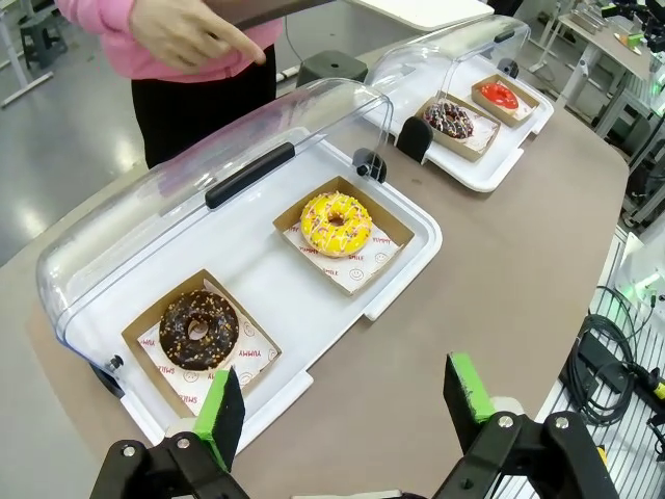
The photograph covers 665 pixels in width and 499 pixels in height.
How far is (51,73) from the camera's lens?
2075 millimetres

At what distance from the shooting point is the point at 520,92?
76.1cm

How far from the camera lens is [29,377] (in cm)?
35.9

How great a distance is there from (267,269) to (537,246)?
0.429m

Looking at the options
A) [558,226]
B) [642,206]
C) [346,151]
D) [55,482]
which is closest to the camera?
[55,482]

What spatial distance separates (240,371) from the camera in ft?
1.307

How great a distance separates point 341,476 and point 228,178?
0.326 metres

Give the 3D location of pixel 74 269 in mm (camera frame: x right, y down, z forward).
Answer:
(-210, 12, 257)

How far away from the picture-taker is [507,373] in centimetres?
44.3

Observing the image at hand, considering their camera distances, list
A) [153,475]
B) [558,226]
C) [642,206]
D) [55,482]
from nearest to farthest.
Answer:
1. [153,475]
2. [55,482]
3. [558,226]
4. [642,206]

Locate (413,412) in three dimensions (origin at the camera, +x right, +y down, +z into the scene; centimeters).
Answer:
(9.5, 18.4, 40.8)

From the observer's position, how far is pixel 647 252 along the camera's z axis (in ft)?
2.184

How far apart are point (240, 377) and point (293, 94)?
325mm

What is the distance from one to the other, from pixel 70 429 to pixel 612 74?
4.635m

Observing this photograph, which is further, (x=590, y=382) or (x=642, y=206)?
(x=642, y=206)

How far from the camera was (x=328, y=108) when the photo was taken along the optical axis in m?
0.375

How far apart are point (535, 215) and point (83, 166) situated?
1.992 m

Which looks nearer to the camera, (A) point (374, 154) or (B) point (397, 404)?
(B) point (397, 404)

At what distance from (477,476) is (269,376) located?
0.359 m

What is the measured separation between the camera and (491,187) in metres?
0.572

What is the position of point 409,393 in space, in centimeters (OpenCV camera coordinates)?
(9.2, 16.4, 41.9)

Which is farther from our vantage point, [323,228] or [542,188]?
[542,188]

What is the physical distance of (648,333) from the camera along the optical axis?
65.8 cm
